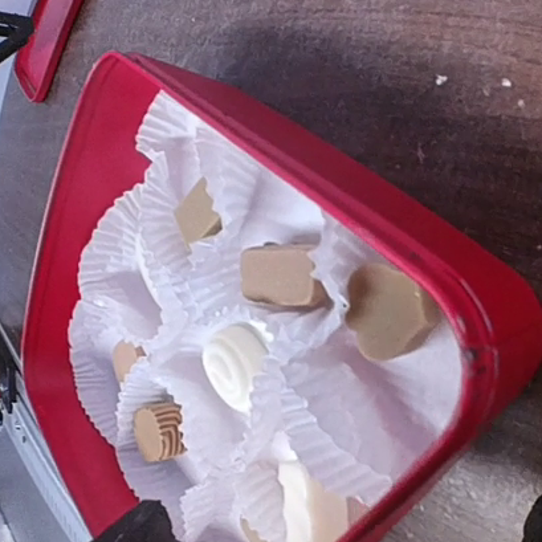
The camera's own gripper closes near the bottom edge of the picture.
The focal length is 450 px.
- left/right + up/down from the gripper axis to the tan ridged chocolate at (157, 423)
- 3.4 inches left and 1.8 inches down
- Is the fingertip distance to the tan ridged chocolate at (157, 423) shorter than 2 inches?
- nope
